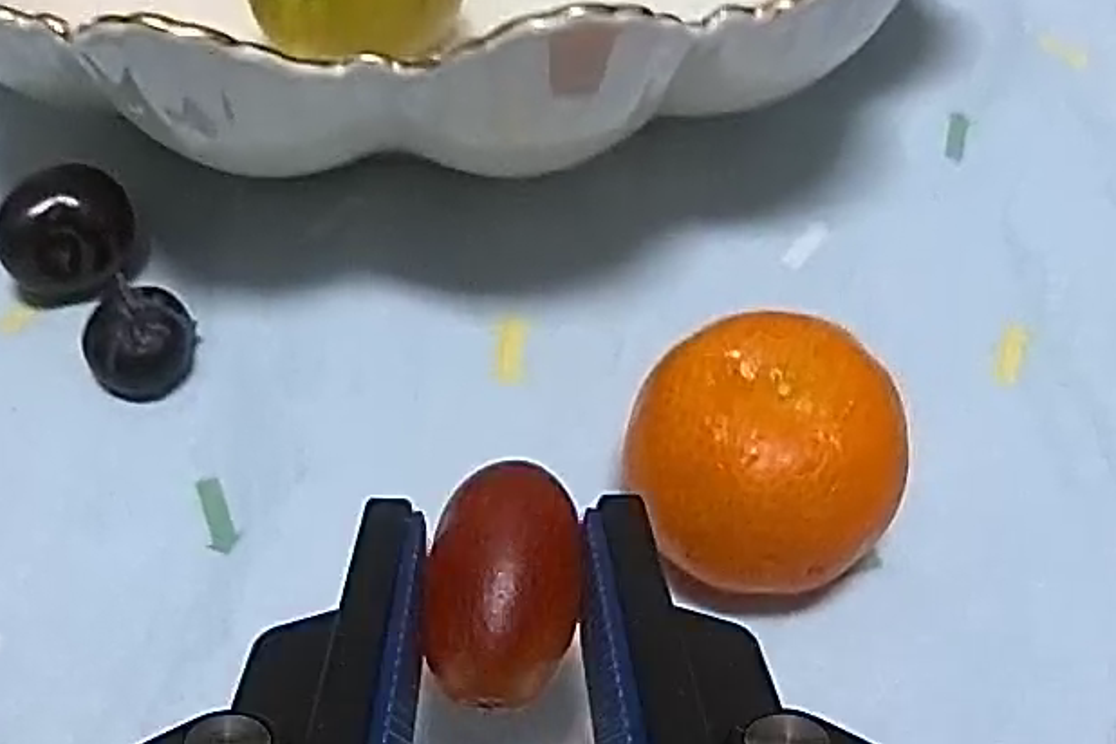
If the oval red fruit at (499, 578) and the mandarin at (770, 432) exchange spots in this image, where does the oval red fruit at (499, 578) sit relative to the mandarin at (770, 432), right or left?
right
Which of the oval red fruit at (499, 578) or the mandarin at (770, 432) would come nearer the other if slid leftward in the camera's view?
the mandarin
